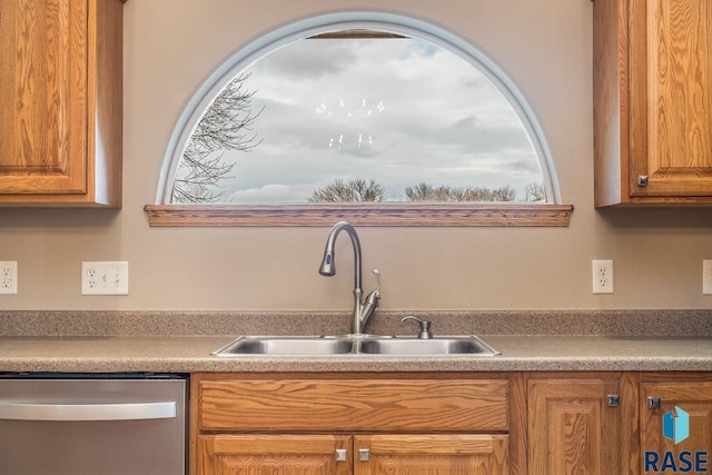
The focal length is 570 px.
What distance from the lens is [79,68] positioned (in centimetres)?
182

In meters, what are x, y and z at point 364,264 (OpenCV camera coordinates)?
(0.03, 0.10, 2.11)

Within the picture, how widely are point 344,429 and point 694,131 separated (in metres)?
1.43

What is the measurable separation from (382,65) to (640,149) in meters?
0.99

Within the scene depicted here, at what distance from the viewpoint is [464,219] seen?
82.6 inches

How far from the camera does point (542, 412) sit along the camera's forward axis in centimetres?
155

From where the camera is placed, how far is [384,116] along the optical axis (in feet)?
7.30

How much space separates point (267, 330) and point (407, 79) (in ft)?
3.64

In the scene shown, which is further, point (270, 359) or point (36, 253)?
point (36, 253)

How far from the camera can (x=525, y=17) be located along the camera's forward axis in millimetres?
2133

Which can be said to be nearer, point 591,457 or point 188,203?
point 591,457

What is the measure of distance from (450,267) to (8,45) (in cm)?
167

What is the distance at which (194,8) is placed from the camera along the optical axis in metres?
2.14

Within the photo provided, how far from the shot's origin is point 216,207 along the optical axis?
210 centimetres

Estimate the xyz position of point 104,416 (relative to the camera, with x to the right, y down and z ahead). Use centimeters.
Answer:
(-67, 48, 151)

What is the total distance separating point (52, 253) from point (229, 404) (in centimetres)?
104

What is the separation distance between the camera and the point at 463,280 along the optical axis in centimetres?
210

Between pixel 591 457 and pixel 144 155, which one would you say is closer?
pixel 591 457

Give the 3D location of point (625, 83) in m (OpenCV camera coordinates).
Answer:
(0.88, -0.50, 1.84)

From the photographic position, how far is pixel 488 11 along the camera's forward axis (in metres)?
2.14

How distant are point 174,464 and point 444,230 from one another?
46.8 inches
